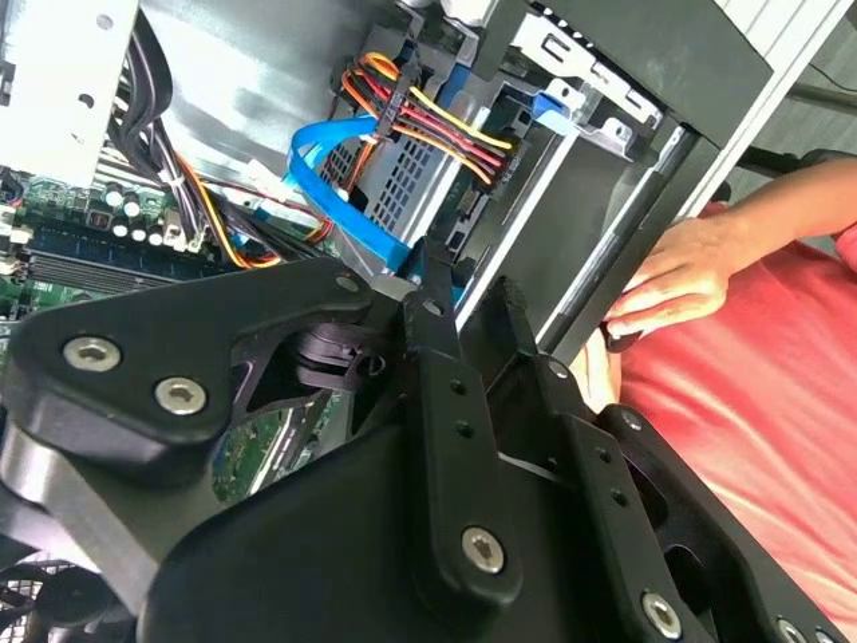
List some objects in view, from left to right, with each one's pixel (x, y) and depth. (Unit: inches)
1. black cable bundle: [137, 130], 7.9 in
2. blue flat cable: [326, 137], 7.6 in

